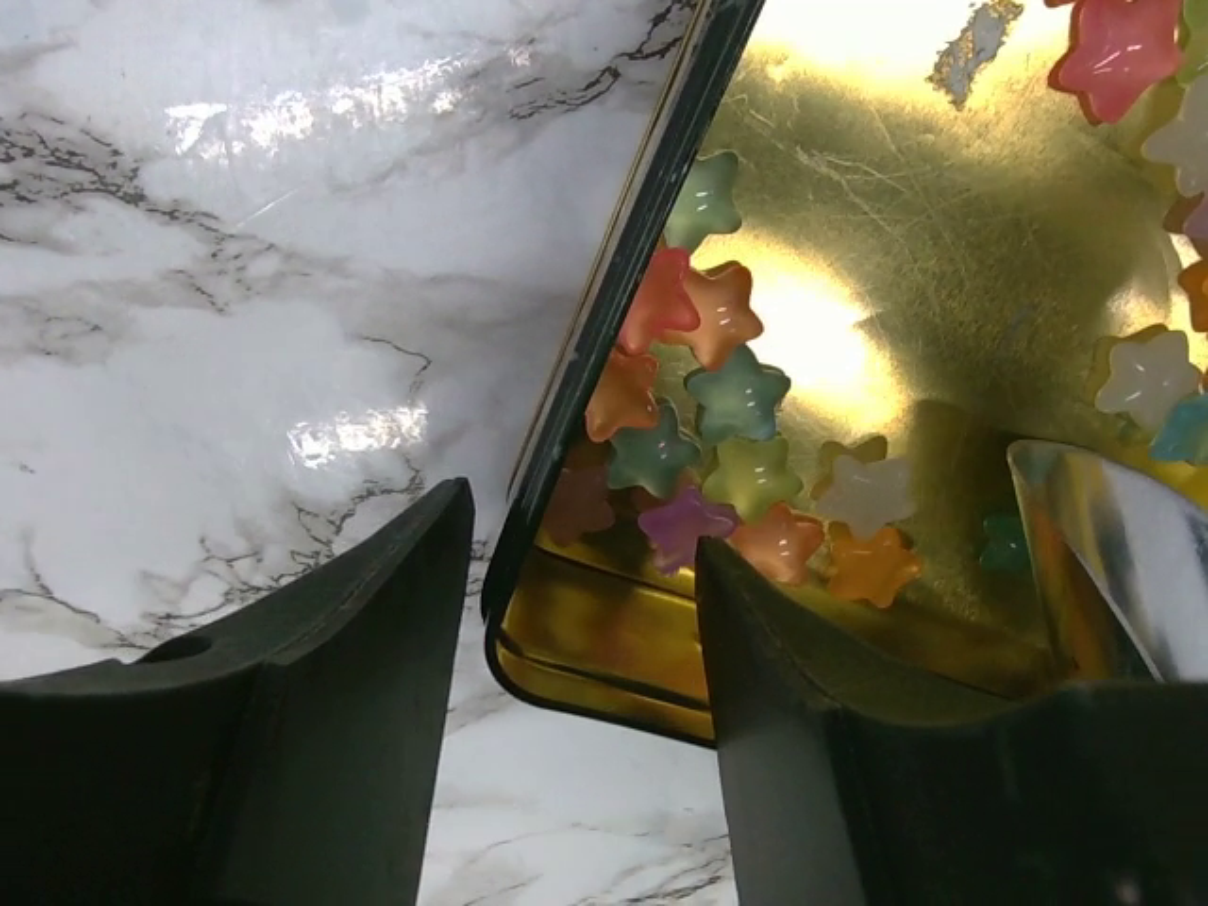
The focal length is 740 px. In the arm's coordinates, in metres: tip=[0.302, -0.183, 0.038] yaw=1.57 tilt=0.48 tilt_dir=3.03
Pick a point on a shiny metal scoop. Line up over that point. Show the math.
Shiny metal scoop: pixel (1118, 542)
Where the gripper would land: (577, 555)
Error right in the image ≈ 0.108 m
Error up in the image ≈ 0.004 m
Image right, in the arm's axes = (cos(yaw), sin(yaw)) = (cos(1.57), sin(1.57)) = (0.001, 1.000)
Image up, in the arm's axes = (-sin(yaw), cos(yaw)) = (-1.000, 0.001)
Move = error right · image right + error up · image up = 0.108 · (0.001, 1.000) + 0.004 · (-1.000, 0.001) = (-0.004, 0.108) m
Target = tip + move = (0.302, -0.183) + (-0.004, 0.108) = (0.298, -0.075) m
Distance to move = √((-0.004)² + 0.108²) = 0.108 m
Lined up before the move (within 0.02 m)? 0.108 ≥ 0.02, so no
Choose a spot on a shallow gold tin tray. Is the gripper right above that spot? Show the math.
Shallow gold tin tray: pixel (946, 240)
Where the gripper would land: (577, 555)
Error right in the image ≈ 0.073 m
Error up in the image ≈ 0.060 m
Image right, in the arm's axes = (cos(yaw), sin(yaw)) = (cos(1.57), sin(1.57)) = (0.001, 1.000)
Image up, in the arm's axes = (-sin(yaw), cos(yaw)) = (-1.000, 0.001)
Move = error right · image right + error up · image up = 0.073 · (0.001, 1.000) + 0.060 · (-1.000, 0.001) = (-0.060, 0.073) m
Target = tip + move = (0.302, -0.183) + (-0.060, 0.073) = (0.242, -0.110) m
Distance to move = √((-0.060)² + 0.073²) = 0.094 m
Lined up (within 0.02 m)? 0.094 ≥ 0.02, so no
